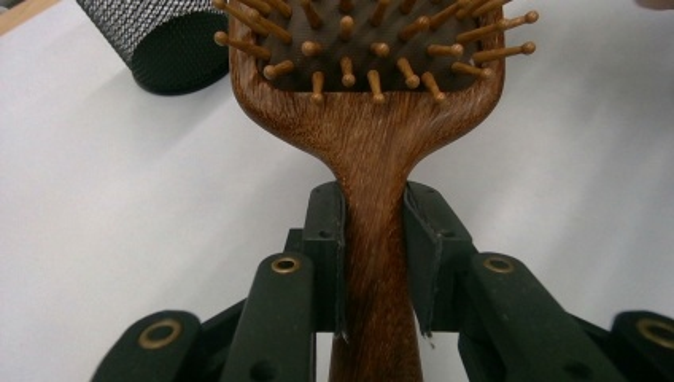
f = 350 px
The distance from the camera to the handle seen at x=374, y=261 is 85 mm.
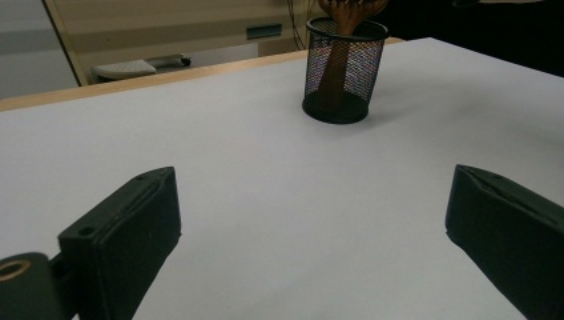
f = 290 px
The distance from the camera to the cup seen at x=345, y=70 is 301 mm.
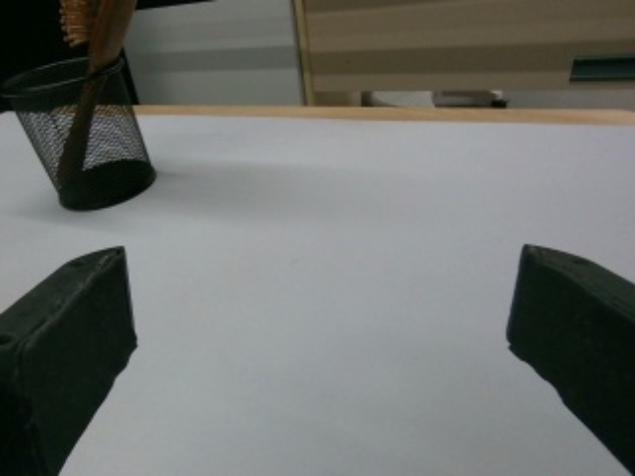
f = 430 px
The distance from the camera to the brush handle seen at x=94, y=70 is 288 mm.
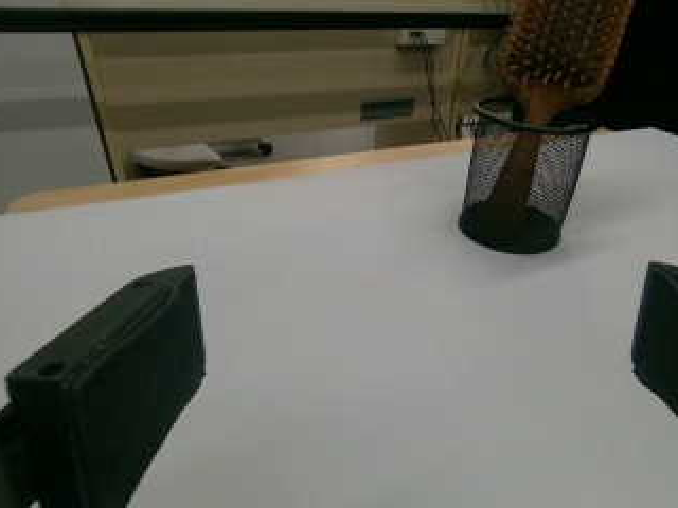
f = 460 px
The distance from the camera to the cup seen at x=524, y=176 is 314 mm.
